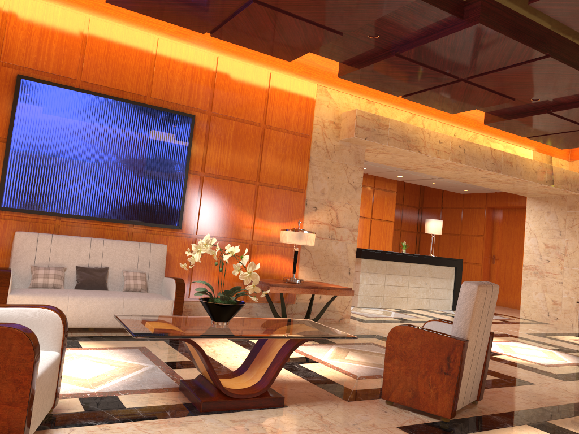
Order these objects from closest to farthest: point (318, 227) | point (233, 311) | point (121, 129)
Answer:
point (233, 311) < point (121, 129) < point (318, 227)

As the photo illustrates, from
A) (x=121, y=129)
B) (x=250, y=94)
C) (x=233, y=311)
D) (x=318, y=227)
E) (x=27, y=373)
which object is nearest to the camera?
(x=27, y=373)

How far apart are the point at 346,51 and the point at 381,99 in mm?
2400

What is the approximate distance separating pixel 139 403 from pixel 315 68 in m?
5.48

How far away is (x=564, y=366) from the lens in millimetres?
5879

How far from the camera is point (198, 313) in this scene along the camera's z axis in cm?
639

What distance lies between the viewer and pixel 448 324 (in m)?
4.07

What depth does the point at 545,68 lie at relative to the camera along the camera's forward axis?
546 centimetres

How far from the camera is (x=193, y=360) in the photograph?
11.6 feet

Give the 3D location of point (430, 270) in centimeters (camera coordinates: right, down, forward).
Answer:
(302, 158, 1078)

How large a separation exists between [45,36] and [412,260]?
7.82 metres

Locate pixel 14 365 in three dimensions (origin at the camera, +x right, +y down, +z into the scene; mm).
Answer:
(-1218, 748, 2223)

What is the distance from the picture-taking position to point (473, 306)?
11.3ft

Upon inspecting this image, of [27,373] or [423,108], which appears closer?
[27,373]

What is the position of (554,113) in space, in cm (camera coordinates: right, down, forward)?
(371, -117, 699)

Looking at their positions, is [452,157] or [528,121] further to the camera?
[452,157]

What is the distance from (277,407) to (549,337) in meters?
6.64

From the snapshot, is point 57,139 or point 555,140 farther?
point 555,140

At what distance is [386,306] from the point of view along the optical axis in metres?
10.1

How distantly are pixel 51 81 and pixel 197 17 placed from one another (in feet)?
5.98

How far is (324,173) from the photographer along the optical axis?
747cm

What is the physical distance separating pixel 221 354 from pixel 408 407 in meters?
1.83

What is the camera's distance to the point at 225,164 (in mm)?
6581
